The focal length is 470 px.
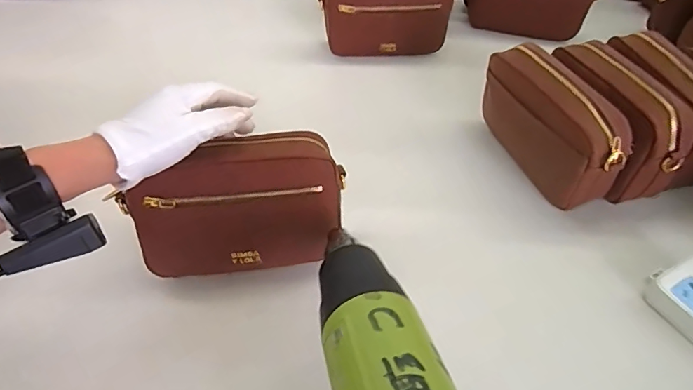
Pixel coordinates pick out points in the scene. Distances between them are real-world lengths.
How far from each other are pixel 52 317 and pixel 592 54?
628mm

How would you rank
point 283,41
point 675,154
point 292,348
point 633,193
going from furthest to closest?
point 283,41 > point 633,193 > point 675,154 > point 292,348

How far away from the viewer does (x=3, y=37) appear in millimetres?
767

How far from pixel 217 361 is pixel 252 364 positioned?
0.032 m

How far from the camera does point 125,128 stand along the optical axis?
0.366 m

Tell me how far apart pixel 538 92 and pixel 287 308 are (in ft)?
1.155

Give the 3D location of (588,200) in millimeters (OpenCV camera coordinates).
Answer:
(269, 6, 524)

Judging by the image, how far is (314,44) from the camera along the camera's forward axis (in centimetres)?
77.5

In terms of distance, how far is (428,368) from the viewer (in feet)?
0.852

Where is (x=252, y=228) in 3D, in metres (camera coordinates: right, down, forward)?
(-0.088, 0.031, 0.440)

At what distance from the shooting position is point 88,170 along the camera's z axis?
1.173ft

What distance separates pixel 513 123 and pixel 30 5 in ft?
2.812

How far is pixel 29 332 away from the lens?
0.435 meters

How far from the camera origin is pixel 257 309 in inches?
17.81

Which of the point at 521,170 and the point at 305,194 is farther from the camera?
the point at 521,170

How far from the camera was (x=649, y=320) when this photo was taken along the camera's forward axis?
0.455 metres

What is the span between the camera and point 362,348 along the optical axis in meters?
0.275

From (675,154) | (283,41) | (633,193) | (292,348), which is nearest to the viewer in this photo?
(292,348)

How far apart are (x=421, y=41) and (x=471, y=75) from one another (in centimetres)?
9.7

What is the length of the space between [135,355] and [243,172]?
0.625ft

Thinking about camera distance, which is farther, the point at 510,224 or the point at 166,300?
the point at 510,224

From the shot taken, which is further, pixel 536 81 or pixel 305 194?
pixel 536 81

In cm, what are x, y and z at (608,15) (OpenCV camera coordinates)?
(49.4, -33.9, 88.6)
